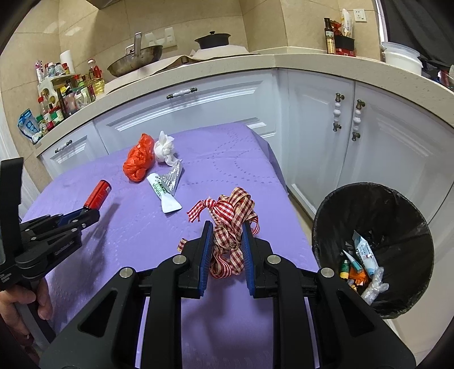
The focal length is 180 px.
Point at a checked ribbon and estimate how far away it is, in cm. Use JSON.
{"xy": [231, 224], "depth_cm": 11.6}
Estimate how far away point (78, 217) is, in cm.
15.0
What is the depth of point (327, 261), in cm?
27.1
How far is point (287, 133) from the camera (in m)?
0.774
